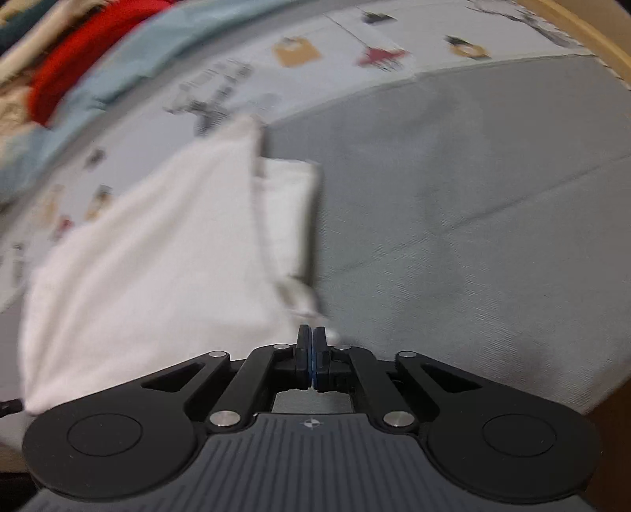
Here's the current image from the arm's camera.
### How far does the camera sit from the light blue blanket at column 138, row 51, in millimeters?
522 millimeters.

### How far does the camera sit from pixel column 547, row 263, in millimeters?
178 millimeters.

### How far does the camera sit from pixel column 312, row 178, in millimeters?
264 millimeters.

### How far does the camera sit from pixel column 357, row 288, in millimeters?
216 millimeters.

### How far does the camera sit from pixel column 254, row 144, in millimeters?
289 millimeters.

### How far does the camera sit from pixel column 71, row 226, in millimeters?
397 millimeters.

